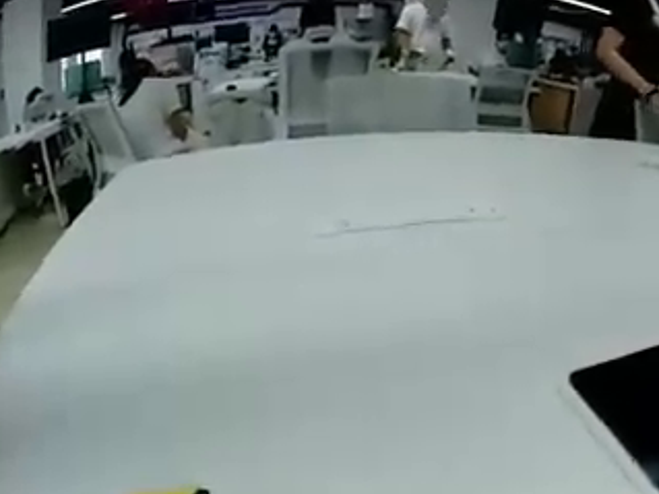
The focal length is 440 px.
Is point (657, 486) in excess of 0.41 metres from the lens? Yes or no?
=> no
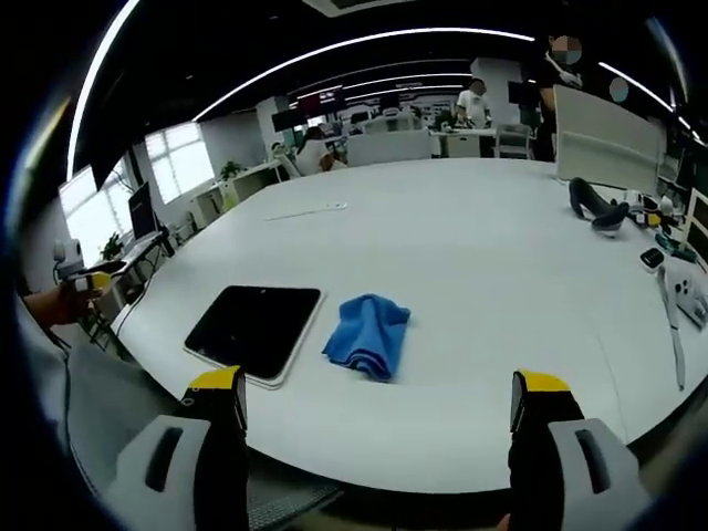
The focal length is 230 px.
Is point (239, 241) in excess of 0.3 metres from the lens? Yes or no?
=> yes
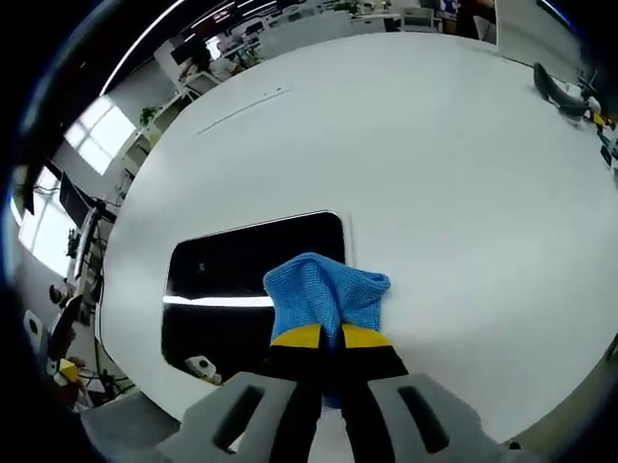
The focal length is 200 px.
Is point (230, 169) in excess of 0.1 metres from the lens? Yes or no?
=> yes
